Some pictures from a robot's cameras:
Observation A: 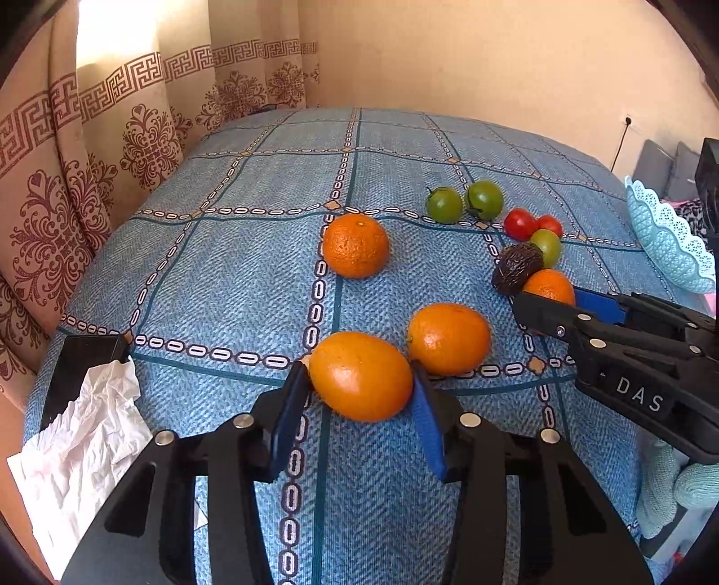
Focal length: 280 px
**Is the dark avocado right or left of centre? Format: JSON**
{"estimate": "right"}

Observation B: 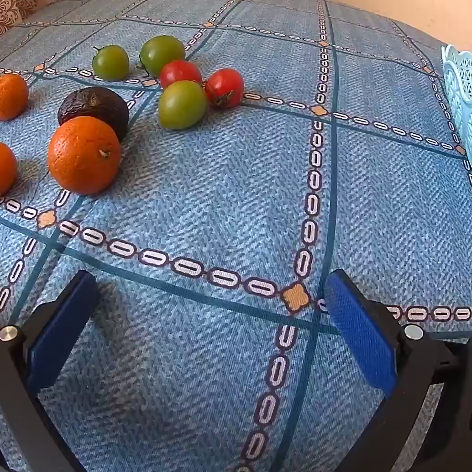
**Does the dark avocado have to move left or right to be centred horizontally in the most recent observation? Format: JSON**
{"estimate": "right"}

